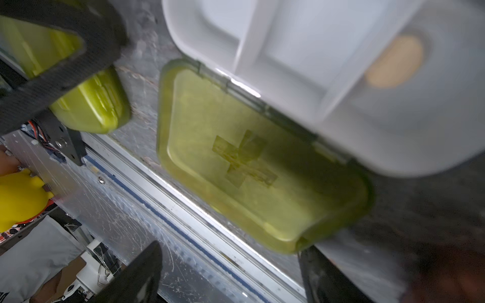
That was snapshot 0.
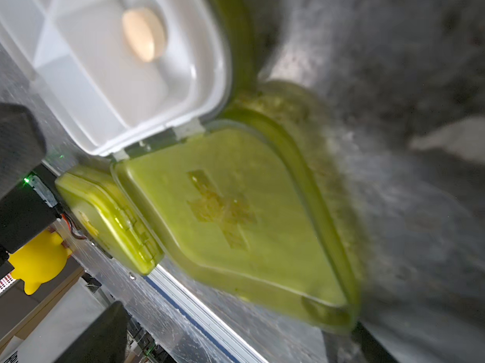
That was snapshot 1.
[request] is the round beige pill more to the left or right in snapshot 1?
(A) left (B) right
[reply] (A)
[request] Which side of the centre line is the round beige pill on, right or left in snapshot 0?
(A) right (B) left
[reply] (A)
